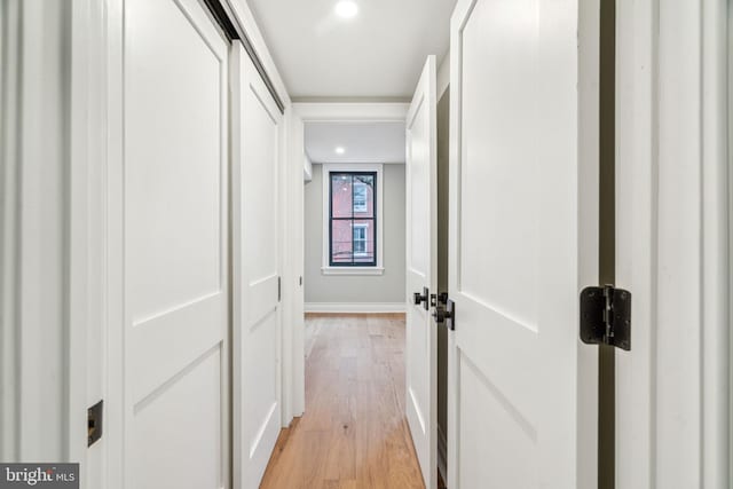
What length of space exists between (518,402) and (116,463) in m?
0.84

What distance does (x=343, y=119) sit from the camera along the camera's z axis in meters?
2.43

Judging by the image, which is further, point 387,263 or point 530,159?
point 387,263

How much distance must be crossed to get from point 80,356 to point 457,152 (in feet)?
3.68

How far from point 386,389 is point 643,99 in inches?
106

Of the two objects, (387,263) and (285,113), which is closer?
(285,113)

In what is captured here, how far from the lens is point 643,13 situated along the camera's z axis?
0.51 meters

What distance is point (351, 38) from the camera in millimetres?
1747

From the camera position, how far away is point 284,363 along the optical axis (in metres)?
2.27

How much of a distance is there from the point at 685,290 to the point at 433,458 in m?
1.41

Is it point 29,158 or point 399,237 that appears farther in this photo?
point 399,237

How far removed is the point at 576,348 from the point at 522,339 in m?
0.19

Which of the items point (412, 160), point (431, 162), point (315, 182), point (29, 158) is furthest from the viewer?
point (315, 182)

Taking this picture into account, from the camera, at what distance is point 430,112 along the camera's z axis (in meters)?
1.57

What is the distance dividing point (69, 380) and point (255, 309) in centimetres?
113

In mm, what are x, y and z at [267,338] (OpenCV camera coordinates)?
(-541, 513, 1934)

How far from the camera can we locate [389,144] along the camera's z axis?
4.70 m

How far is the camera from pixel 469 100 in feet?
3.72

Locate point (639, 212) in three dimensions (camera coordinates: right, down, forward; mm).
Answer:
(405, -48, 525)

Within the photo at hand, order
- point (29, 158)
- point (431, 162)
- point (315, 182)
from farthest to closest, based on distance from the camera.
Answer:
point (315, 182)
point (431, 162)
point (29, 158)

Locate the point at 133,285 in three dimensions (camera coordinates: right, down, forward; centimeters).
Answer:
(-53, 9, 81)

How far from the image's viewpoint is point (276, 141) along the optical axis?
83.8 inches

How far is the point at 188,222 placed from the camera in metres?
1.10
